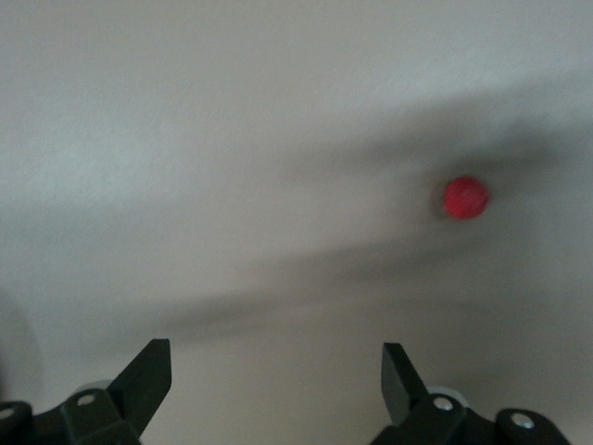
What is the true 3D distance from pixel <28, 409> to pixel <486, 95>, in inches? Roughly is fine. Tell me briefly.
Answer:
About 12 inches apart.
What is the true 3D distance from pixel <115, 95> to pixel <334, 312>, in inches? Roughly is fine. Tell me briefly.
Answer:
About 9 inches apart.
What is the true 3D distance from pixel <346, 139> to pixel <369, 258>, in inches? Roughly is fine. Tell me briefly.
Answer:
About 4 inches apart.
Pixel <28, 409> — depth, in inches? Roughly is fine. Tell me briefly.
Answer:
Roughly 4 inches from the viewpoint.
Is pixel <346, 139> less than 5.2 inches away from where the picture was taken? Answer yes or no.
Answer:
no
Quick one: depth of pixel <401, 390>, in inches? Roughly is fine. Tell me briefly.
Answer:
About 5 inches from the camera.
